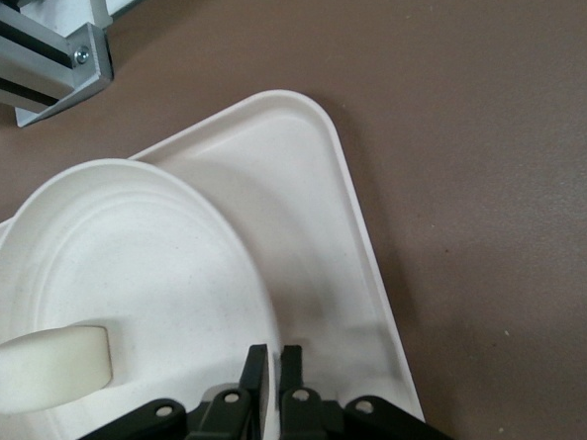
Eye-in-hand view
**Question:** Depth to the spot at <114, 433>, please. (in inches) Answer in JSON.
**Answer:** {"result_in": 3.9}

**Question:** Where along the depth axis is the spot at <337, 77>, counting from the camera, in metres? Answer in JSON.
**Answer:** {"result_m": 0.183}

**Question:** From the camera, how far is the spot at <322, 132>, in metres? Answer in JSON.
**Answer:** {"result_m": 0.180}

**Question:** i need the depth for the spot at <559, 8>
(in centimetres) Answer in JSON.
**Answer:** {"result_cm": 14.9}

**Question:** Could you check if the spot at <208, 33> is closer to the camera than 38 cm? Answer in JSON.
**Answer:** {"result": true}

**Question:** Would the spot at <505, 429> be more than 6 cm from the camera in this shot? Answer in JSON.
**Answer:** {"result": true}

